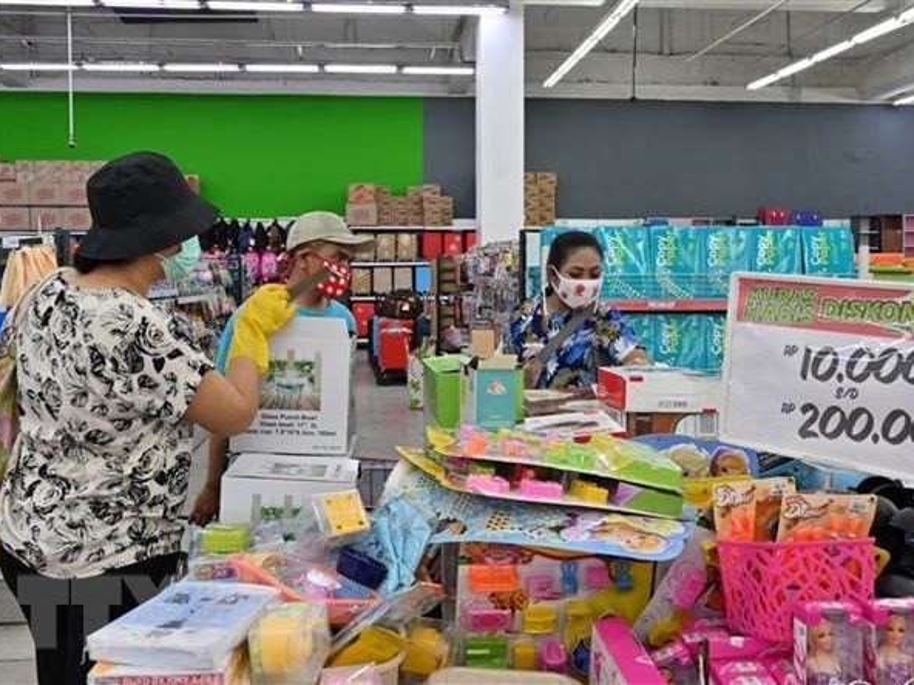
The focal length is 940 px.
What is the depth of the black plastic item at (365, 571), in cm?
160.4
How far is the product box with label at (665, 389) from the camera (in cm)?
218.8
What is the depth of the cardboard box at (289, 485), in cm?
194.8
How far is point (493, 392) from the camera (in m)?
2.113
